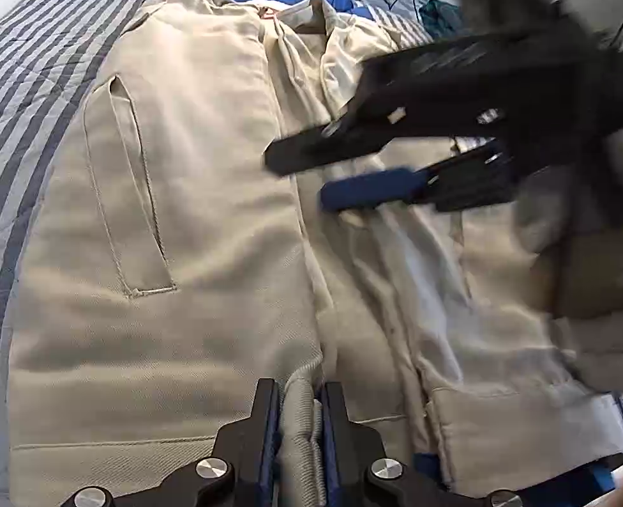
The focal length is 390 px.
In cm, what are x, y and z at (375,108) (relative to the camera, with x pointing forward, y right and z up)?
(12.7, 2.2, 5.0)

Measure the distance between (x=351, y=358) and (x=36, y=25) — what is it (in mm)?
500

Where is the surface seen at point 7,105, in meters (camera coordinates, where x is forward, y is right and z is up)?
(0.227, -0.235, 0.125)

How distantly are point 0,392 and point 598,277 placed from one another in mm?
242

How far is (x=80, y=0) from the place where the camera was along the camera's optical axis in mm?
400

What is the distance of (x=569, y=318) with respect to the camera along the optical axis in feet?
0.421

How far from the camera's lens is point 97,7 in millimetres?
384

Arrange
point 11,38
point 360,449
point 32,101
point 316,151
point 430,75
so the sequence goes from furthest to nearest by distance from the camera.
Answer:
1. point 11,38
2. point 32,101
3. point 316,151
4. point 430,75
5. point 360,449

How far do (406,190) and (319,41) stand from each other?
10.70 inches

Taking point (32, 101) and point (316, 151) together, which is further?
point (32, 101)

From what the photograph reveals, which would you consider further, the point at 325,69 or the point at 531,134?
the point at 325,69

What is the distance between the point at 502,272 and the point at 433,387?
0.106 metres

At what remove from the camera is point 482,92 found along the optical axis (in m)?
0.110

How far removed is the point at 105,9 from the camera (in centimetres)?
38.2

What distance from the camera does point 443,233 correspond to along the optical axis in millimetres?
234

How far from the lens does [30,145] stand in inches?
8.23

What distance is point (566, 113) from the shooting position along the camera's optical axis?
0.105m

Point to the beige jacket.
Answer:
[180,222]
